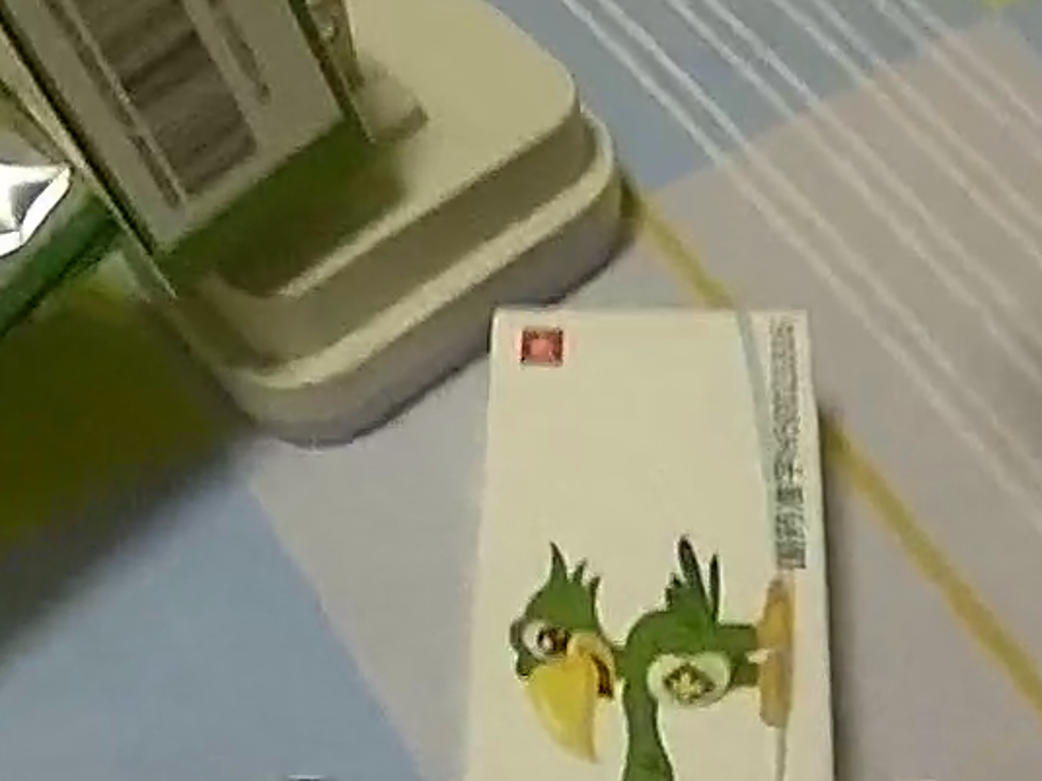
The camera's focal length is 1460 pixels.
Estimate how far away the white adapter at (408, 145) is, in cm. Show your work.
Real span ≈ 6.2 cm
Edge pixels: (177, 333), (536, 43)
Span in the image = √((536 − 177)² + (333 − 43)²) = 461 px
Depth = focal length × real span ÷ span in the image = 1460 × 6.2 ÷ 461 = 19.6 cm
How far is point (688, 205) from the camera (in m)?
0.21
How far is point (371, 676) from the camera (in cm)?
18.0
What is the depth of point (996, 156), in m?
0.22
